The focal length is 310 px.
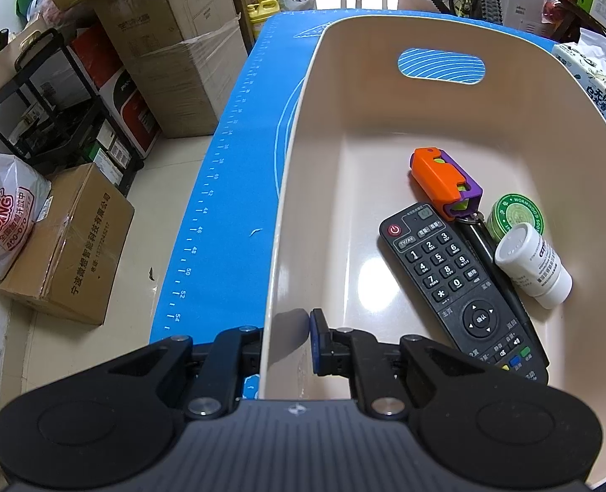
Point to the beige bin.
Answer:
(277, 261)

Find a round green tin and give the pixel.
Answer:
[517,218]

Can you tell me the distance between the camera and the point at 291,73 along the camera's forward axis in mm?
355

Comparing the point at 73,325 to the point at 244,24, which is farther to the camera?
the point at 244,24

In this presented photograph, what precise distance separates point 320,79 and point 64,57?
86.6 centimetres

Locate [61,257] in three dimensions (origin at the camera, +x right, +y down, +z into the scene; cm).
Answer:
(-58.2, 3.1, 58.9)

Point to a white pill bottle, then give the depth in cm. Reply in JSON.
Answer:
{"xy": [534, 264], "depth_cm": 16.0}

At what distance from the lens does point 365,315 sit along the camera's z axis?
20.9 cm

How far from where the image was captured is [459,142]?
0.267m

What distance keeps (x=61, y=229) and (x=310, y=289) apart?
755 millimetres

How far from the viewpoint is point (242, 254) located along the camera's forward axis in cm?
24.9

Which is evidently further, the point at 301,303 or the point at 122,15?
the point at 122,15

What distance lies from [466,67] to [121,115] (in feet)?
3.189

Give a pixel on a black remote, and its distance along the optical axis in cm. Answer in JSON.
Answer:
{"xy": [461, 289], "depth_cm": 18.5}

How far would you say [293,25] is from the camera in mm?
427

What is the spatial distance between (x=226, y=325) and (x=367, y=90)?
229 millimetres

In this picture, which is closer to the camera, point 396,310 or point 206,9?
point 396,310

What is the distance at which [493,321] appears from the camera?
17.0cm

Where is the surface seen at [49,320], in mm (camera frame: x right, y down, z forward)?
(-822, 250, 744)

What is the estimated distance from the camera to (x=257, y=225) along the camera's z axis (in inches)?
10.24

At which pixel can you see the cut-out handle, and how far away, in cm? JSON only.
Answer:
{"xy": [442, 65], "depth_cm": 33.6}

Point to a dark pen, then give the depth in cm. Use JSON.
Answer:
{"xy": [494, 260], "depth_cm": 18.4}

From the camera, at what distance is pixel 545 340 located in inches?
6.76
